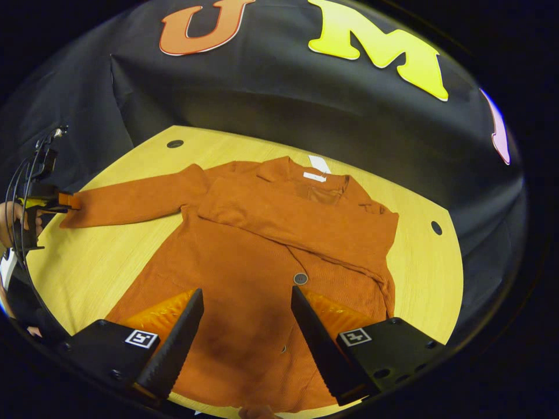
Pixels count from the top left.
Length of the straight line joining the spot at (280, 308) and the dark button at pixel (300, 279)? Tell me briefly. If it isn't there, say missing.
=> Looks like 2.4in.
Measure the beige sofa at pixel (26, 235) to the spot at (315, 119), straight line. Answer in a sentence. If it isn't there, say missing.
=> missing
the spot at (319, 146) vs the spot at (202, 331), which is further away
Tell me briefly.
=> The spot at (319, 146), I'd say.
